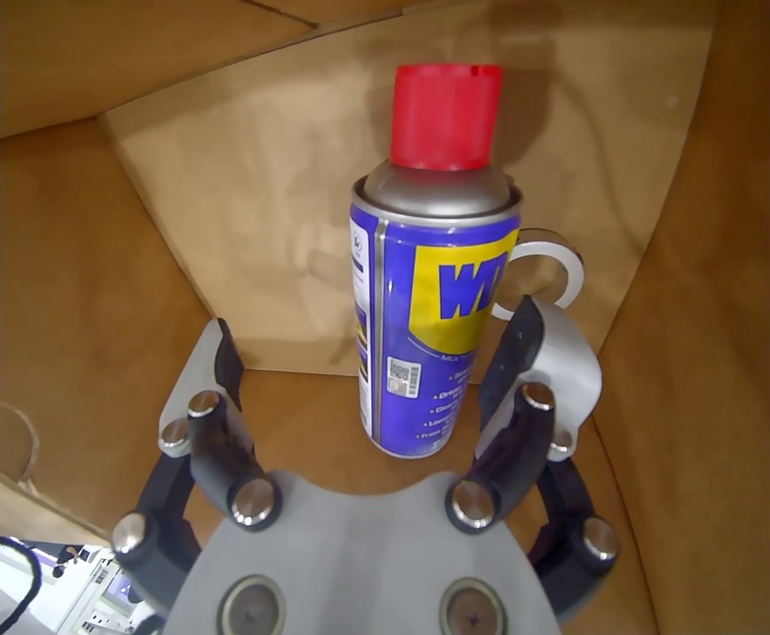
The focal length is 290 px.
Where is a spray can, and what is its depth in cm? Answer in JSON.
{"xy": [434, 217], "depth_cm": 8.8}
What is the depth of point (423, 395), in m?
0.139
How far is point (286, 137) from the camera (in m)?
0.140
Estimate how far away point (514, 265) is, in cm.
15.0
